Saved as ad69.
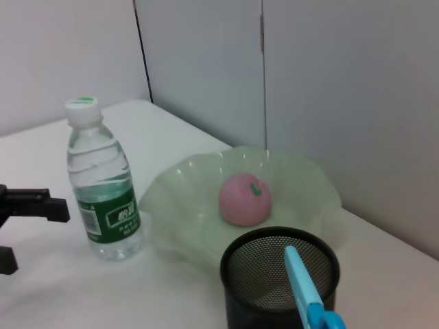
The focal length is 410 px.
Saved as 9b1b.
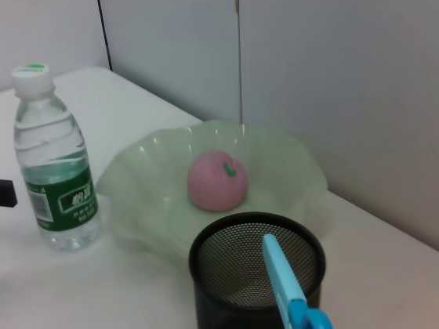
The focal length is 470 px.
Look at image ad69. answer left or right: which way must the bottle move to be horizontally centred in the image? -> right
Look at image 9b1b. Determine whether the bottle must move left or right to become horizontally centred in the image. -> right
